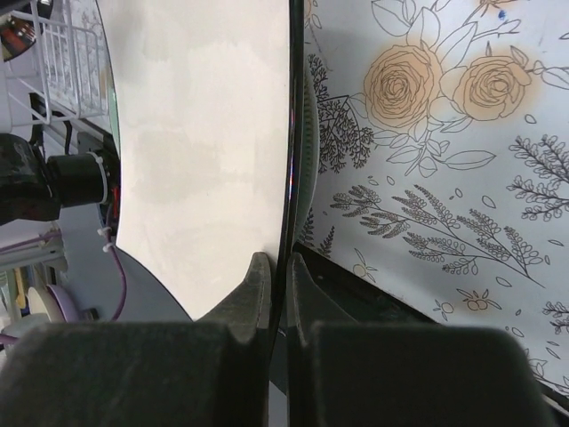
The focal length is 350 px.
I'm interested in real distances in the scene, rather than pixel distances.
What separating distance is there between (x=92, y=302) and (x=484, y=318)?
0.654m

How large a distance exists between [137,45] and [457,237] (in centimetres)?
22.7

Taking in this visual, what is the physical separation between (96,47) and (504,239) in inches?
17.49

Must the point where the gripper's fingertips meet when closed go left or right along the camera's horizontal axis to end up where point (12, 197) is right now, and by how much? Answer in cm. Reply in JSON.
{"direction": "left", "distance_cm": 26.5}

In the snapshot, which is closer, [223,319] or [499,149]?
[223,319]

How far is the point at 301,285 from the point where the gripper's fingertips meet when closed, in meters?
0.044

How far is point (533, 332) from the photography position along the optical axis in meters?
0.152

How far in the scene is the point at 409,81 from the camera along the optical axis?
16.7 cm

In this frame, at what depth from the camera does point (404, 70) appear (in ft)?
0.552

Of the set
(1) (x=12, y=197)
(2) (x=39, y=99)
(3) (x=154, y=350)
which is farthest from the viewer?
(2) (x=39, y=99)

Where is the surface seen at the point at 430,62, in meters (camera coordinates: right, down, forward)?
(0.067, -0.071, 0.159)

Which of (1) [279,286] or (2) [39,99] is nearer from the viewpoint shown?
(1) [279,286]

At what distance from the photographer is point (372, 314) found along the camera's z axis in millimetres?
211

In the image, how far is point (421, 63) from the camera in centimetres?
16.2

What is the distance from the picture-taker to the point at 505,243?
0.501 ft

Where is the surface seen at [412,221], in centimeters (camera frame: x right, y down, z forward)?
(6.6, 0.2, 18.1)

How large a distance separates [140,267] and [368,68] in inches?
14.62

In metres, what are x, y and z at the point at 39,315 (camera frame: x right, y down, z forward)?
(-0.506, 0.202, 0.713)

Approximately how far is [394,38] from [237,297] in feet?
0.480

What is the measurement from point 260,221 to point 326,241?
3.33 inches

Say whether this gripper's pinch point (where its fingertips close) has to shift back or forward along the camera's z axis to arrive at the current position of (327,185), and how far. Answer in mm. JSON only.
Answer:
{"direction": "forward", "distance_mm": 64}

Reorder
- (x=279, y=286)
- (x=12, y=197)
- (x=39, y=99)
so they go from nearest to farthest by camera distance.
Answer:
(x=279, y=286) → (x=12, y=197) → (x=39, y=99)

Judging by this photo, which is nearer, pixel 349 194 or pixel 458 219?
pixel 458 219

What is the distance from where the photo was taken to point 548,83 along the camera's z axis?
132mm

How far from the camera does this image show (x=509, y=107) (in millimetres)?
142

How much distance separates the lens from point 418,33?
0.160 m

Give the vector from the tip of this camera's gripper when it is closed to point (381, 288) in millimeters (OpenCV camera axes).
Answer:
(57, 22, 52)
